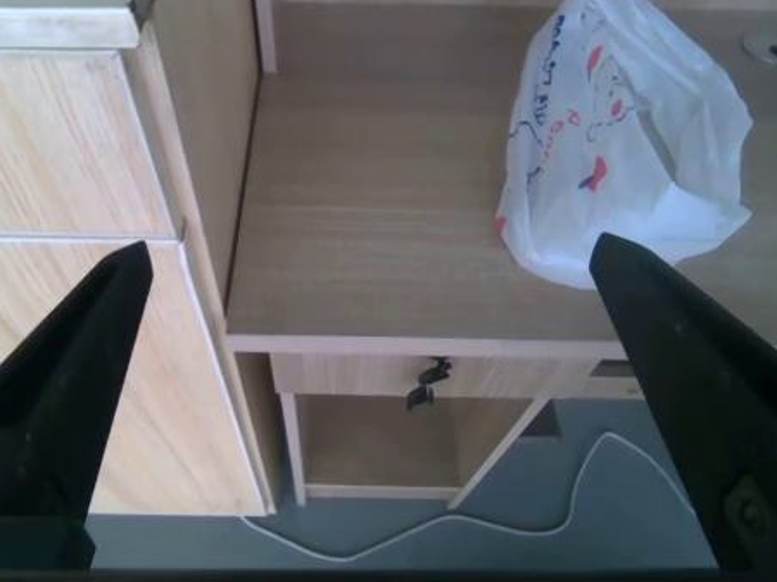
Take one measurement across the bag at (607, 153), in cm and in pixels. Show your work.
Real span ≈ 22.4 cm
Endpoints: (523, 69), (705, 251)
Span in pixels = sqrt((705 - 523)^2 + (251 - 69)^2) = 257 px
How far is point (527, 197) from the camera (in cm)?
45.6
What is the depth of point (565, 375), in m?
0.507
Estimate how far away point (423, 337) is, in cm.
44.8
